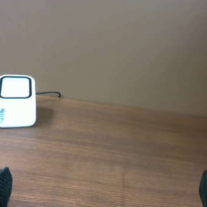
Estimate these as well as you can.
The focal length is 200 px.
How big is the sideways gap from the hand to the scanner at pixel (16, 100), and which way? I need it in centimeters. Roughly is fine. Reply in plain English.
The side-to-side move that centers the gripper on the scanner at pixel (16, 100) is 20 centimeters to the left.
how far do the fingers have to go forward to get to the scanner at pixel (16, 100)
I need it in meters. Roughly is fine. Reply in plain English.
The forward distance from the fingertips along the gripper's pointing direction to the scanner at pixel (16, 100) is 0.33 meters.
